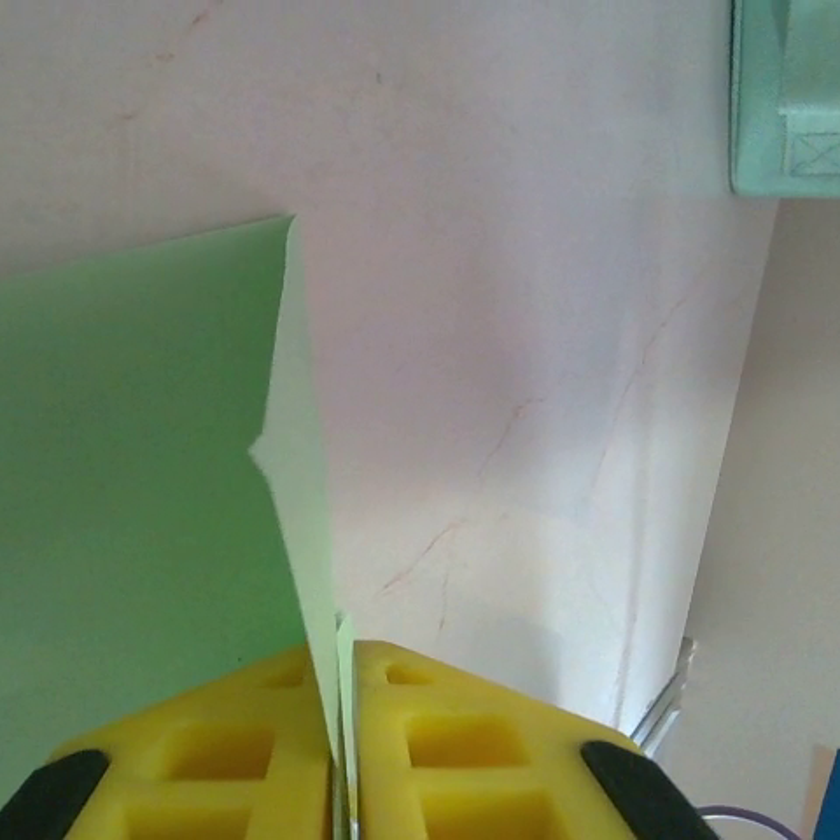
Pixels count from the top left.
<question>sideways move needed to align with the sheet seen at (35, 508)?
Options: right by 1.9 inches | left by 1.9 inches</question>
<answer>left by 1.9 inches</answer>
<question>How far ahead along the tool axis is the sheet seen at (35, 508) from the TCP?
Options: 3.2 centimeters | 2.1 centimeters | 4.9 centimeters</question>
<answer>2.1 centimeters</answer>
